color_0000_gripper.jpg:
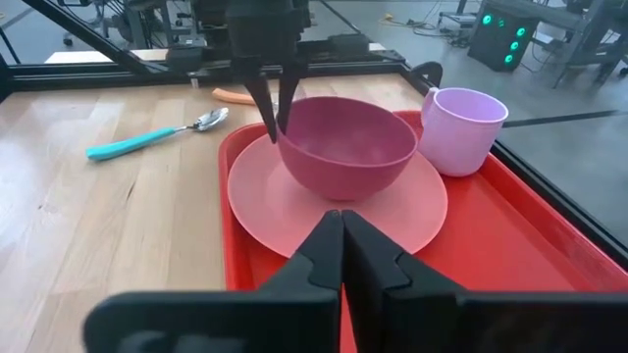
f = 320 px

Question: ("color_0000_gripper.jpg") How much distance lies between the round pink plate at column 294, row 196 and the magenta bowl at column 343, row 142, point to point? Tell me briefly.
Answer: Looks like 91 mm.

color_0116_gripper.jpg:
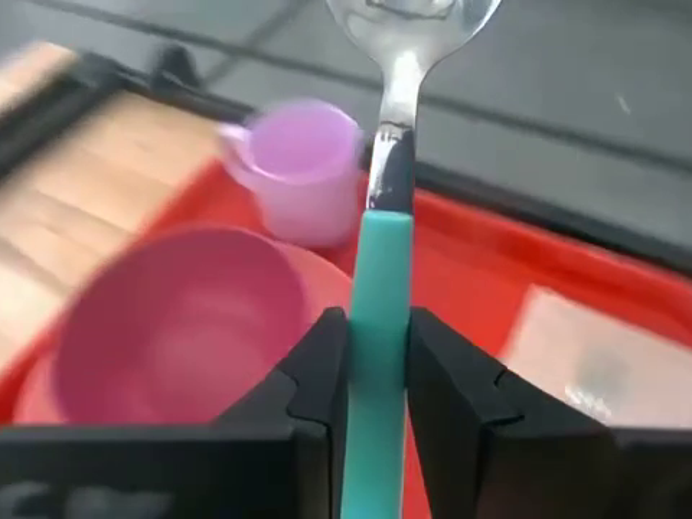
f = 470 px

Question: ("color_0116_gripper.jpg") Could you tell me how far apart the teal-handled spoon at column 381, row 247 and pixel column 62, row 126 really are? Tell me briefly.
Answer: approx 523 mm

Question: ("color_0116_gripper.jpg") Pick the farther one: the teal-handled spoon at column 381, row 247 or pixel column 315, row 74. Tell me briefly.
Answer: Pixel column 315, row 74.

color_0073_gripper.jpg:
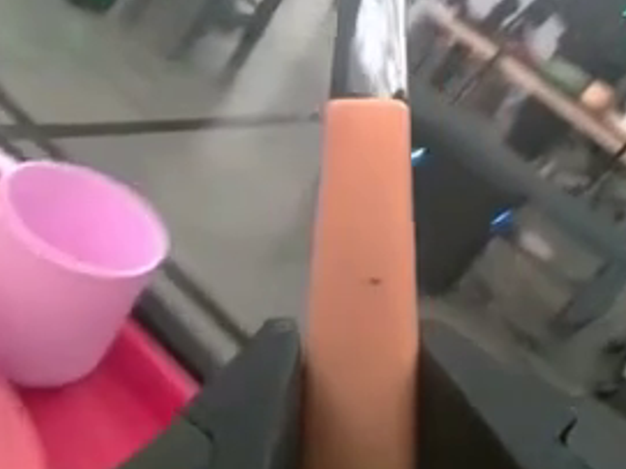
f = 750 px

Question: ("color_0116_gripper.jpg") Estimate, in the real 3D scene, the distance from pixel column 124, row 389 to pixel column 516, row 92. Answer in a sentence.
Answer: The distance is about 1979 mm.

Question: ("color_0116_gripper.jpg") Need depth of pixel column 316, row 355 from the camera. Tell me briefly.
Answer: 79 mm, roughly.

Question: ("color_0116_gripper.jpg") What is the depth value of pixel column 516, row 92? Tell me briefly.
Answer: Maybe 1903 mm.

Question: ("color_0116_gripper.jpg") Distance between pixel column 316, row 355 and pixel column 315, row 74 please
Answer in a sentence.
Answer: It comes to 2191 mm.

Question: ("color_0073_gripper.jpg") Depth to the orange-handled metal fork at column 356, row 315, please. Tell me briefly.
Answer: Around 93 mm.

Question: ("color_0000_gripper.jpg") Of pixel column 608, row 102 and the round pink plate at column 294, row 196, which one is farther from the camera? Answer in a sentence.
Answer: It's pixel column 608, row 102.

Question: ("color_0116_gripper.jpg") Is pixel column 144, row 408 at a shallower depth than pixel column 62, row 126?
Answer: Yep

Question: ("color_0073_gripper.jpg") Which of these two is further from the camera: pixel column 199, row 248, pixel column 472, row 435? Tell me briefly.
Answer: Looks like pixel column 199, row 248.

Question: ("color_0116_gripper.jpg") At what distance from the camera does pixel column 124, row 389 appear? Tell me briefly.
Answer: Looks like 276 mm.

